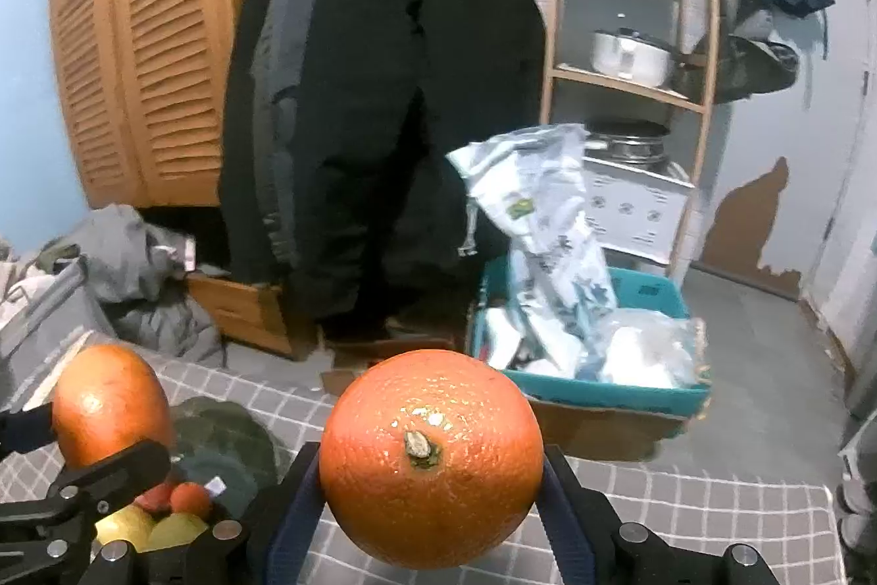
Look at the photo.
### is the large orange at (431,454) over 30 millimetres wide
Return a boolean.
True

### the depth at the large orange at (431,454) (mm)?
The camera sees the large orange at (431,454) at a depth of 88 millimetres.

